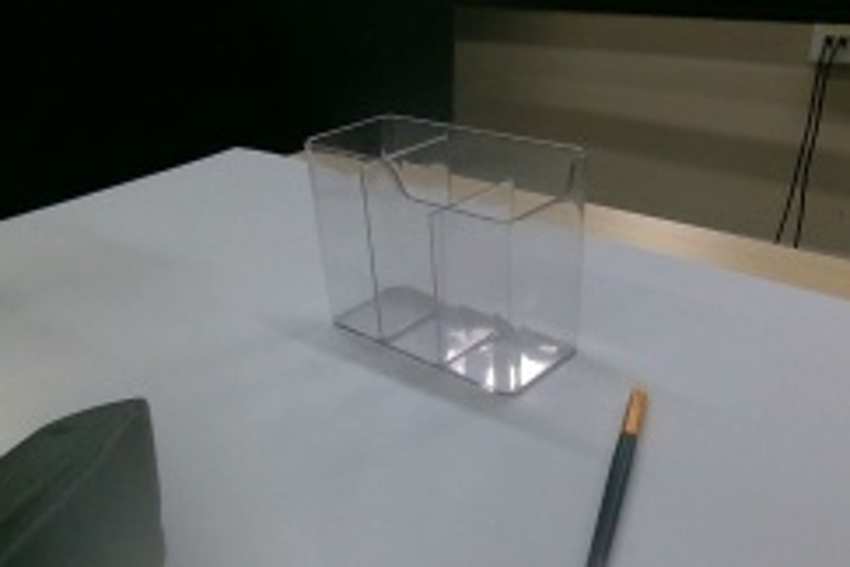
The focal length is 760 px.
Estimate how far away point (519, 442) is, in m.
0.320
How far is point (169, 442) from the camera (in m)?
0.334
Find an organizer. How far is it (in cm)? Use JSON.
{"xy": [400, 243], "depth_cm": 34.9}
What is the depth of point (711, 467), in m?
0.299
